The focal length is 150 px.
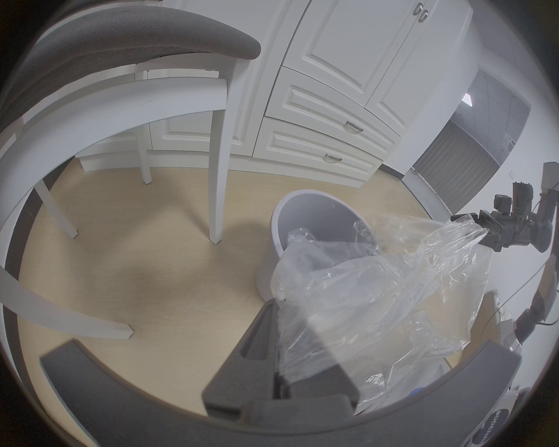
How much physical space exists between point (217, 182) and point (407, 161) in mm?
2549

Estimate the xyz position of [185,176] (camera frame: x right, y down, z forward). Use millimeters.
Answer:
(-369, -188, 522)

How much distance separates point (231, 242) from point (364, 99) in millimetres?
757

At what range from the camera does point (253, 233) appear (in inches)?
18.81

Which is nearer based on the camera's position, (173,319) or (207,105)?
(207,105)

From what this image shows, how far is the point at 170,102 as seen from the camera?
9.4cm

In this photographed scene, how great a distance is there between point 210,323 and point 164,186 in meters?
0.484

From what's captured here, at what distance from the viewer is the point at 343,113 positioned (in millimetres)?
506

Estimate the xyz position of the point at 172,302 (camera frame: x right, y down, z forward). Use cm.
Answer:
(-25.0, 18.1, 28.2)

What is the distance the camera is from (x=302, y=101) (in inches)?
17.55

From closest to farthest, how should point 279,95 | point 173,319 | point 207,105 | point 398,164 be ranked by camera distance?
point 207,105 → point 173,319 → point 279,95 → point 398,164

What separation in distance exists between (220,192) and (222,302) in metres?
0.256

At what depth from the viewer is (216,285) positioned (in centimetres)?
34.6

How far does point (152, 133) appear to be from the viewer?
0.380m

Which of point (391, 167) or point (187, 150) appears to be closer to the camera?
point (187, 150)

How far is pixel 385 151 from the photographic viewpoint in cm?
72.4

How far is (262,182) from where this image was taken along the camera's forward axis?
0.655 meters

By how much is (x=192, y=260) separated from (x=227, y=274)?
0.326 feet

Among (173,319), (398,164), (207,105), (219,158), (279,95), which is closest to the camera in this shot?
(207,105)

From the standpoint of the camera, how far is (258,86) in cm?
37.7

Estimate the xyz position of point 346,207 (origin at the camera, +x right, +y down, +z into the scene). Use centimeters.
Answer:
(14.7, -3.6, 31.4)

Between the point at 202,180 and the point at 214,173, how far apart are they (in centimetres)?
36.8

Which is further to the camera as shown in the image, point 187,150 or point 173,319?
point 187,150
